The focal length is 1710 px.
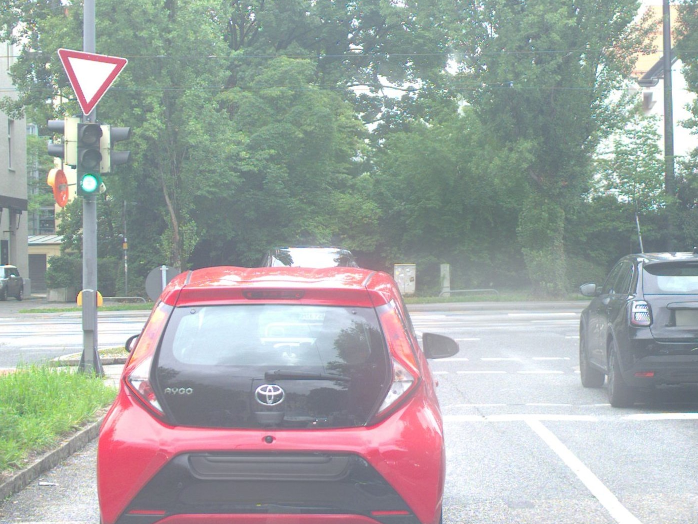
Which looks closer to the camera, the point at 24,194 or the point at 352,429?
the point at 352,429

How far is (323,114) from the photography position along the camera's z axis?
5915 cm

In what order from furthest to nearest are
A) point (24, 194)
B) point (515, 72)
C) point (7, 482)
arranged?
1. point (24, 194)
2. point (515, 72)
3. point (7, 482)

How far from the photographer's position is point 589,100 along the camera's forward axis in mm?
50102

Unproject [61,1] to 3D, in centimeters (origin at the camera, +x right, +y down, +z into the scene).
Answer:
(-929, -834, 5550)

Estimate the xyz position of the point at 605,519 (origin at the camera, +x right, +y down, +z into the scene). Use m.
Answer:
(1.51, 1.50, 10.03)

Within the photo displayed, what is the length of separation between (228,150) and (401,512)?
44.0 m

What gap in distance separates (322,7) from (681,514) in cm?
5696

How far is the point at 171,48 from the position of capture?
50.2 meters

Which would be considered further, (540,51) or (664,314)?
(540,51)

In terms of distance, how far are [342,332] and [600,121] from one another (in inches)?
1719

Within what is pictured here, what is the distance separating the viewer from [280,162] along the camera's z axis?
188ft

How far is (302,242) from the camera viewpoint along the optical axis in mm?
57874

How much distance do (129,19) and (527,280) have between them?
17909 millimetres

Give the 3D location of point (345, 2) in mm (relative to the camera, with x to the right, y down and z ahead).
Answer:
(-149, -10031, 66668)

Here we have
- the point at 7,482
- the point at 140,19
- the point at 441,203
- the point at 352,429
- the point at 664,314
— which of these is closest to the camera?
the point at 352,429

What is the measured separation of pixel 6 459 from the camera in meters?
10.5

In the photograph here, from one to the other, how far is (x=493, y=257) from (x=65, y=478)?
156 ft

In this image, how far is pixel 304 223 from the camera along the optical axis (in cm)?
6258

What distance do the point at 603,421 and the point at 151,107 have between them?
1691 inches

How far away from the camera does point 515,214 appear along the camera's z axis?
5811 cm

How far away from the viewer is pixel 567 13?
1931 inches

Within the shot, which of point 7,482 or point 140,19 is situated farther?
point 140,19
